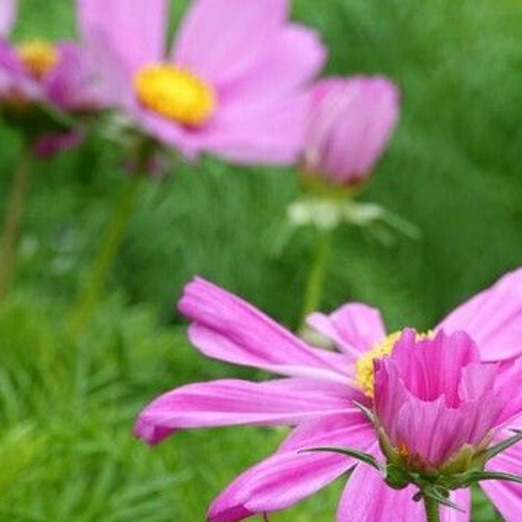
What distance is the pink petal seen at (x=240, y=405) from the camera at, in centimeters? 31.6 cm
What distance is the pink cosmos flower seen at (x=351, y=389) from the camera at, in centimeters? 32.3 cm
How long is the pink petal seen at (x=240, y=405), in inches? 1.0 in
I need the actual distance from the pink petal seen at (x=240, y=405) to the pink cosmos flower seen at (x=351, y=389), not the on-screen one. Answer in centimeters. 1.6 cm
